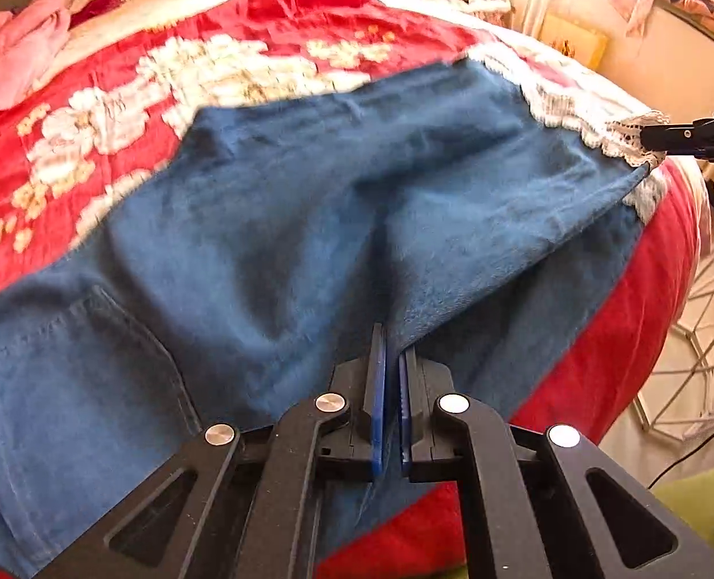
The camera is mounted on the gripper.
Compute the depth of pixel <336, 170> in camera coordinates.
approximately 17.9 cm
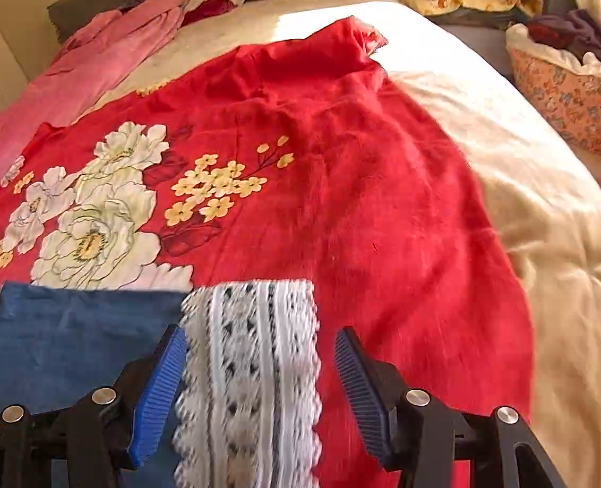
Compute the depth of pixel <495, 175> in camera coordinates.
approximately 21.4 cm
